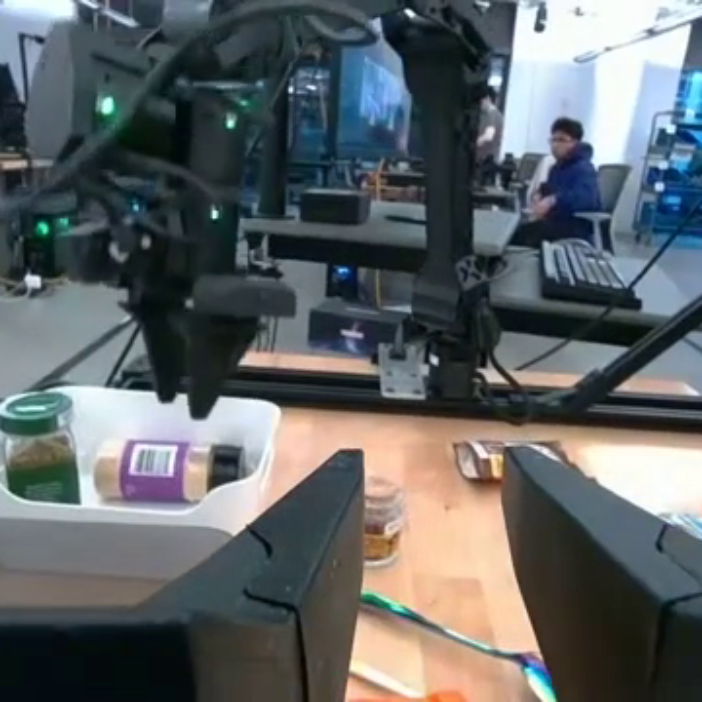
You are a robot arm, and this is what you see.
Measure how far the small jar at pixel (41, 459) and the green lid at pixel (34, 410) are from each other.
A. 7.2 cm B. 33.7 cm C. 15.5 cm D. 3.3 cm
D
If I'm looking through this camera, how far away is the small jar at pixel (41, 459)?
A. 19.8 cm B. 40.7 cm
B
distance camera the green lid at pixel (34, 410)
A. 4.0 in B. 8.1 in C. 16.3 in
C
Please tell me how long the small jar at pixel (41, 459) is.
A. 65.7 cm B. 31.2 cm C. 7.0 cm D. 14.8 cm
C
